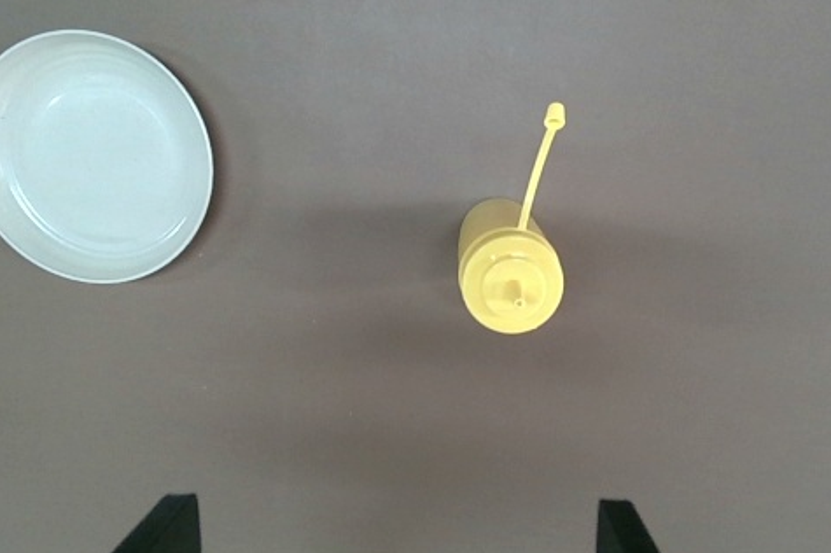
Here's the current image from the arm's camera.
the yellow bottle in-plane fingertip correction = Right 50 millimeters and up 26 millimeters
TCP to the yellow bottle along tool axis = 240 millimeters
